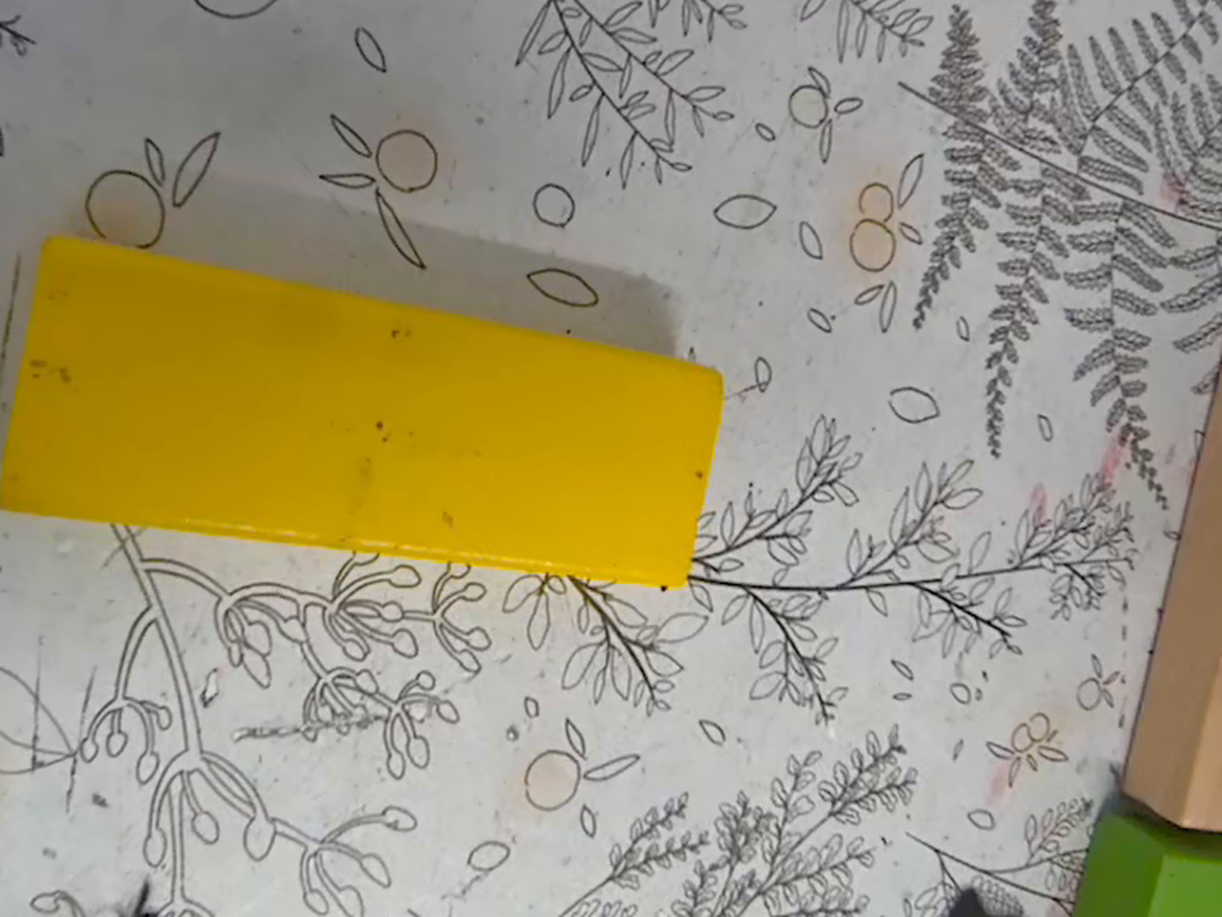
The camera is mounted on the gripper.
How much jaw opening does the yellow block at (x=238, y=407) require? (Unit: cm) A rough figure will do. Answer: It's about 3 cm across.
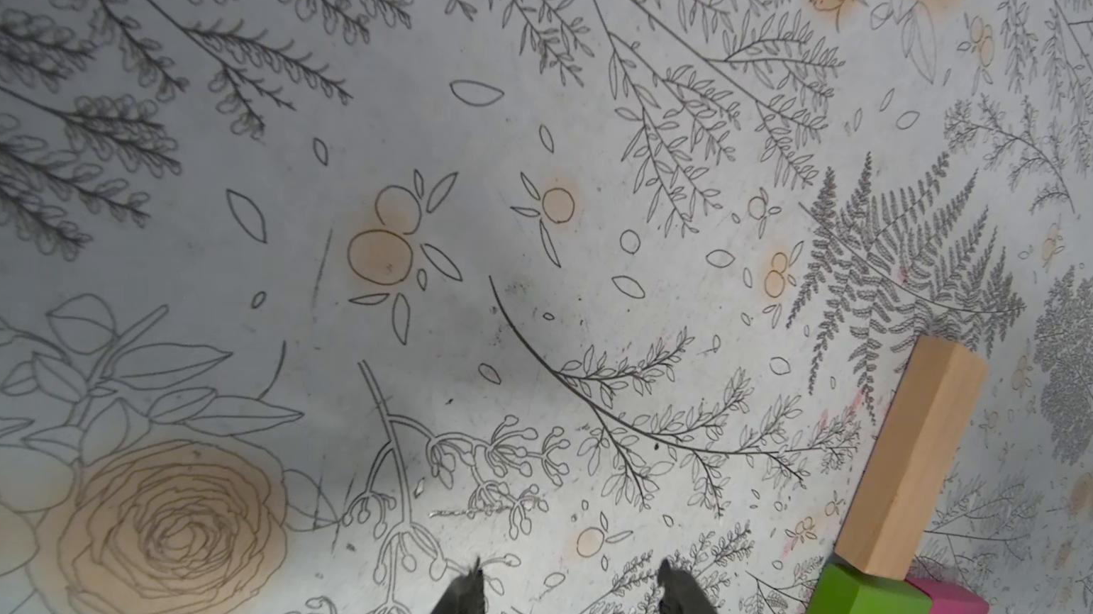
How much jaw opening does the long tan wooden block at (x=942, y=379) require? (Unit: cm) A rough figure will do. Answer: It's about 3 cm across.
